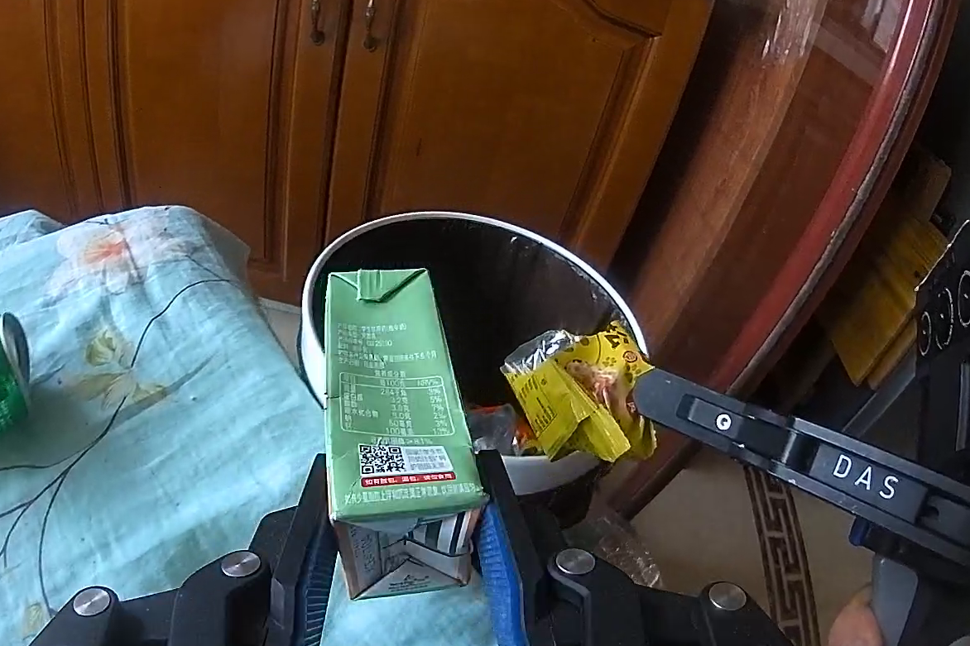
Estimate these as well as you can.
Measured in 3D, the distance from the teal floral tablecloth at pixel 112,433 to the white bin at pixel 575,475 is 22 centimetres.
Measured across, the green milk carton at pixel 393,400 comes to 3 centimetres.
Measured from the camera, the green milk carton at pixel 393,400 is 12 centimetres away.
